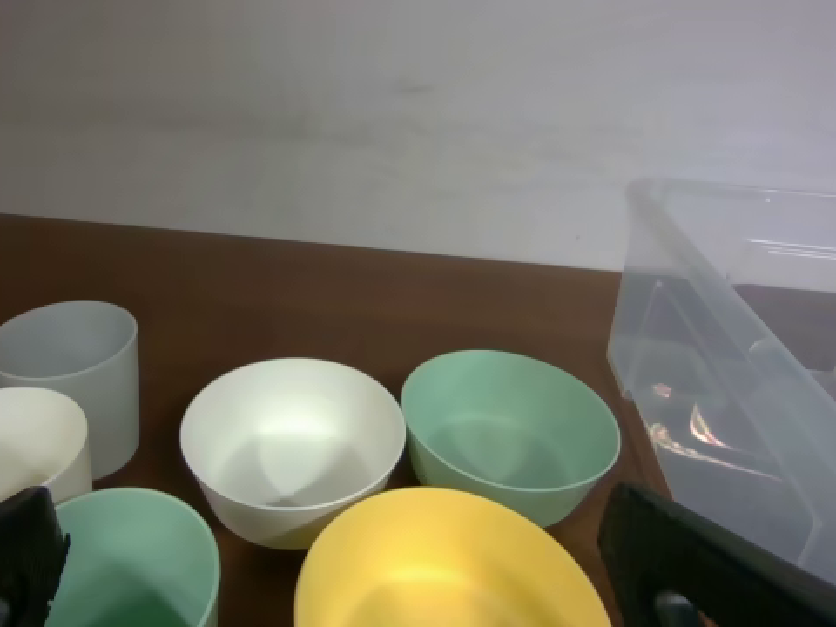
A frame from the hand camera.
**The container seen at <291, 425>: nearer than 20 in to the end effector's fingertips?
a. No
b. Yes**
b.

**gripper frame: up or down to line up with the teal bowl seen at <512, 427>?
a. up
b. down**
b.

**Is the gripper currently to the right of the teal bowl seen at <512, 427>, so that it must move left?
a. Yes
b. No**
b.

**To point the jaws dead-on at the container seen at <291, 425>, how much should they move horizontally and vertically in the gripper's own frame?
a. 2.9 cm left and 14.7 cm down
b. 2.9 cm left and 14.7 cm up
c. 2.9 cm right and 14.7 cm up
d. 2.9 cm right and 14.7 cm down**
a.

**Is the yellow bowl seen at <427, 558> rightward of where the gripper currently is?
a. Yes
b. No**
a.

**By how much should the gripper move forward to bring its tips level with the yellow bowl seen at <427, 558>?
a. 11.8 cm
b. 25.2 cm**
a.

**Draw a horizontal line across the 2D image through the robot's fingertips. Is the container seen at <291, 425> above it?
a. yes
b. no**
a.

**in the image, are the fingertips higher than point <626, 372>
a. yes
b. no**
b.

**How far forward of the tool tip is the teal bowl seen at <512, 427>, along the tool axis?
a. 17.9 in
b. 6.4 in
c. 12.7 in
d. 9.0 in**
d.

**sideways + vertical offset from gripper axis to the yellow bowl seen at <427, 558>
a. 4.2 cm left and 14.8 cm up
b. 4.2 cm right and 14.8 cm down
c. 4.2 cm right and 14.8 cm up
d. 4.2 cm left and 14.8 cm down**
b.

